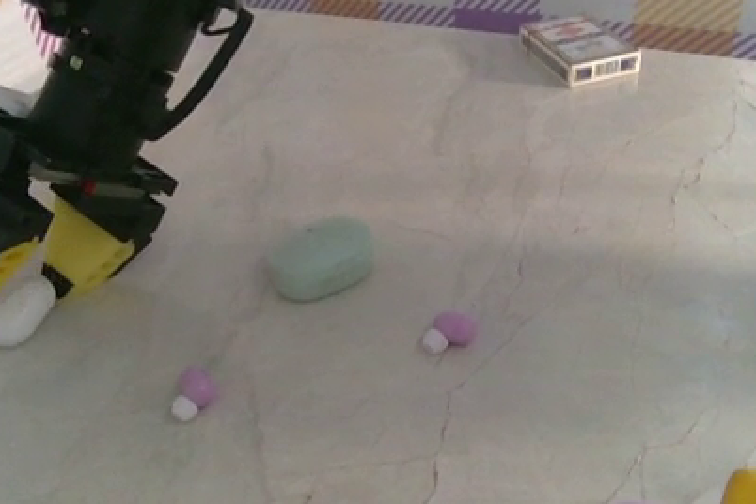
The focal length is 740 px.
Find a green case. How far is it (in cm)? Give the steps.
Location: (320, 258)
Endpoints: (271, 280), (373, 239)
Size in pixels = sqrt((373 - 271)**2 + (280 - 239)**2) = 110 px
Physical size ~ 6.0 cm
Distance = focal length * physical size / size in pixels = 740 * 6.0 / 110 = 40.4 cm
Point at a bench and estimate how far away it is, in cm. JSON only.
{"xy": [687, 271], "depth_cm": 39.2}
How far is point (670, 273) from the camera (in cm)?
39.2
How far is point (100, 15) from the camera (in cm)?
34.5
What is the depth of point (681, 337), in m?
0.356
